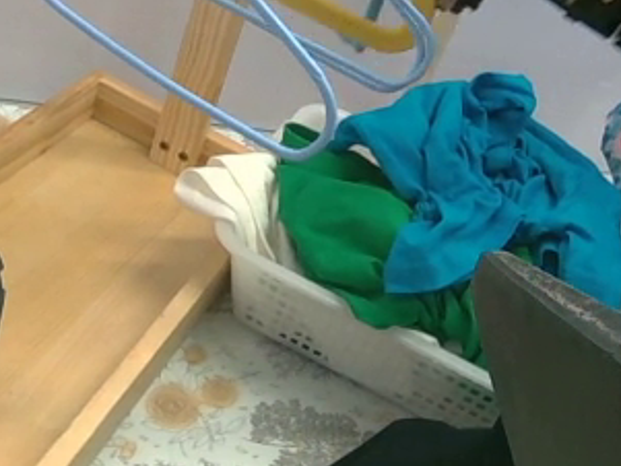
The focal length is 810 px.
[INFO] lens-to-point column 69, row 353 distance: 23.8 in.
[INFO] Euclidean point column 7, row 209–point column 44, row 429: 8.8 in.
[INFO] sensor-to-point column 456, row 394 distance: 24.7 in.
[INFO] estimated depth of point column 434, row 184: 24.8 in.
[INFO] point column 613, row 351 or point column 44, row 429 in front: Point column 613, row 351.
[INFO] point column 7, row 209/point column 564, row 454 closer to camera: Point column 564, row 454.
